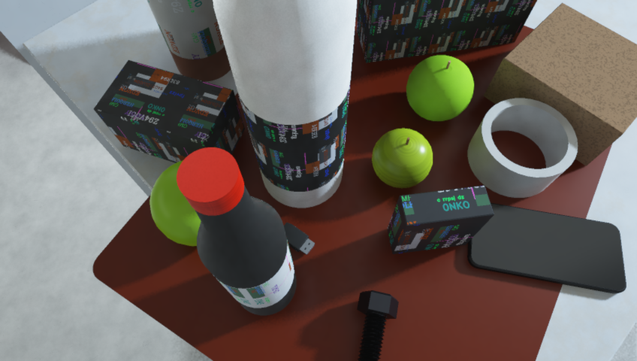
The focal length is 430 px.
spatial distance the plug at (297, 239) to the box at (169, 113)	17.7 centimeters
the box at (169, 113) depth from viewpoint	41.7 centimeters
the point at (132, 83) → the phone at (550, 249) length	44.8 centimeters
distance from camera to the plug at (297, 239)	42.4 centimeters
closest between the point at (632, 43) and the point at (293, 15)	the point at (293, 15)
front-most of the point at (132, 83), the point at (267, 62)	the point at (267, 62)
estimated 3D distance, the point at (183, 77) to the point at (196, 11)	6.9 centimeters
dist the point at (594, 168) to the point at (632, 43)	13.9 centimeters
